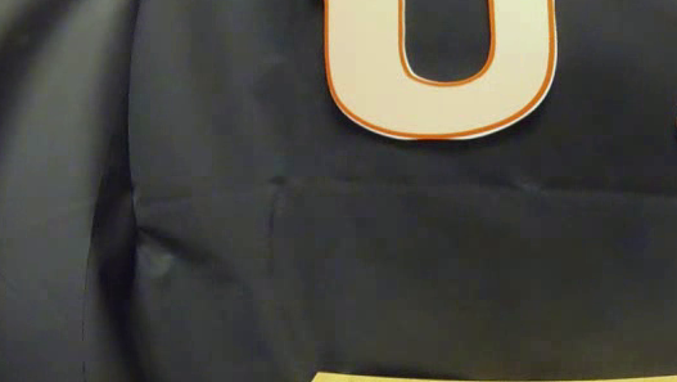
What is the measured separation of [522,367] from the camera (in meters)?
0.483

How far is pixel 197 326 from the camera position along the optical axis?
56.0 centimetres

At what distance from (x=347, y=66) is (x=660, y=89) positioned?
14.86 inches

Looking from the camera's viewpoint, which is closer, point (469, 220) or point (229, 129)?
point (469, 220)

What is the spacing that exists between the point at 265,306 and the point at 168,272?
0.158 m

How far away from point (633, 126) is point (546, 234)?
18.3 cm

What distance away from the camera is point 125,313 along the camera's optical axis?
503 mm

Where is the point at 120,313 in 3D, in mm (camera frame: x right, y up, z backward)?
(-316, -162, -495)

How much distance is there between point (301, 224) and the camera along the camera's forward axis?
1.893ft

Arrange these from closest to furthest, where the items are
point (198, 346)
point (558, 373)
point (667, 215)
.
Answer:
point (667, 215)
point (558, 373)
point (198, 346)

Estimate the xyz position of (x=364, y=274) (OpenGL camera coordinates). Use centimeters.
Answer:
(3.4, -12.9, -55.2)

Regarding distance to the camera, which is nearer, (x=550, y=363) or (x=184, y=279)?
(x=550, y=363)

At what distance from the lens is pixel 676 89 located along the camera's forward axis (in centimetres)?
33.5

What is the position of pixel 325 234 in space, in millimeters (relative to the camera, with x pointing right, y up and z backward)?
(-18, -67, -565)

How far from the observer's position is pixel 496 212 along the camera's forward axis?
1.517ft

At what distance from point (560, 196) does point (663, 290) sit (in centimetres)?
20.0

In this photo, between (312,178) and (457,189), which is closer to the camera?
(457,189)

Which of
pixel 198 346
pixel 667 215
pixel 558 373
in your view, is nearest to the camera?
pixel 667 215

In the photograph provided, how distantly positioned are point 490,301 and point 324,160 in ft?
1.004

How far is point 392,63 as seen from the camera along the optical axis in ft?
1.611

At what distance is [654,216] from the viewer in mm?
374

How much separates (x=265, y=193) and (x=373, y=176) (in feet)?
0.530

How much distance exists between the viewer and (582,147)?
0.402 meters
